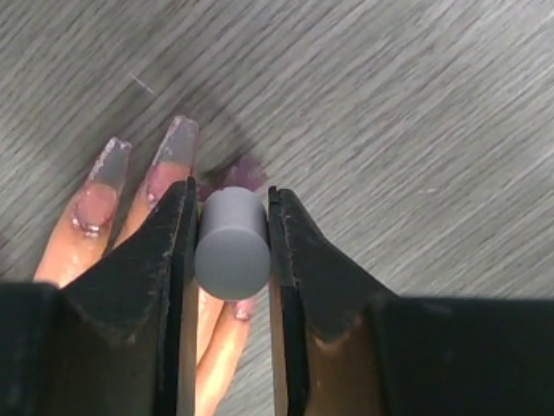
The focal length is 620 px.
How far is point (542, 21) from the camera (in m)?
0.157
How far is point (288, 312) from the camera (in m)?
0.077
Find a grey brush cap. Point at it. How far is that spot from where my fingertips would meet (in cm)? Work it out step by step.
Where the fingertips would meet: at (238, 203), depth ≈ 14.9 cm
Grey brush cap: at (232, 254), depth ≈ 12.3 cm
Forward = object depth - fingertip depth = 12.3 - 14.9 = -2.6 cm
Right of the fingertips ≈ -0.1 cm
Down from the fingertips ≈ 0.7 cm
Total distance = √(forward² + right² + down²) = √((-2.6)² + (-0.1)² + 0.7²) = 2.7 cm
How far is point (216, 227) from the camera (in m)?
0.122
